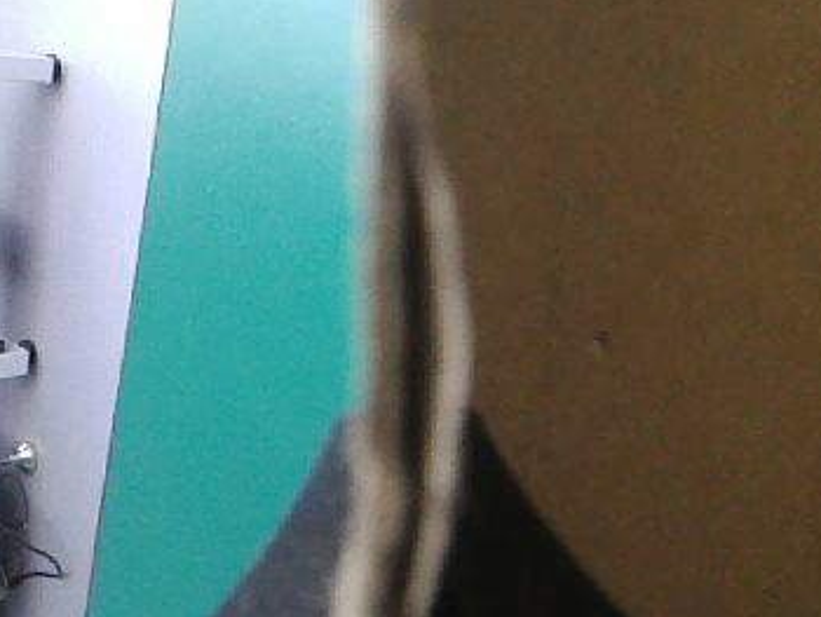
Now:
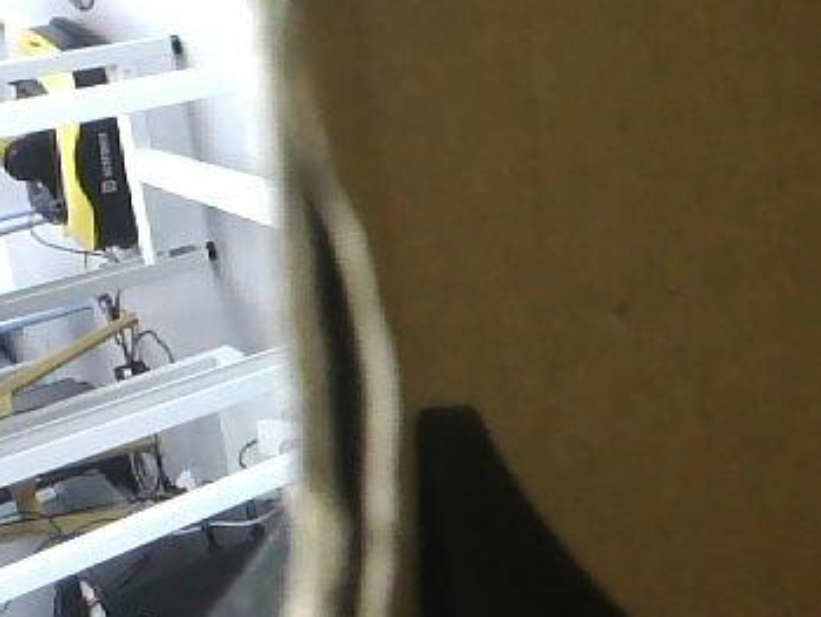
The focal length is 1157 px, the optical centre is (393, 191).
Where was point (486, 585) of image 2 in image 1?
on the gripper
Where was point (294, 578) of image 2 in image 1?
on the gripper
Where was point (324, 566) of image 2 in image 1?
on the gripper
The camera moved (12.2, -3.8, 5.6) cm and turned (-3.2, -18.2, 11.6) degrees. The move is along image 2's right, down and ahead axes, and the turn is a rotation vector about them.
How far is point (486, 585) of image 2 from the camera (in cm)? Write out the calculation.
Same point in image 1: it moves with the camera, so can't triangulate
Depth ≈ 8.3 cm
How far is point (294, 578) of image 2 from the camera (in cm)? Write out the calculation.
Same point in image 1: it moves with the camera, so can't triangulate
Depth ≈ 8.5 cm
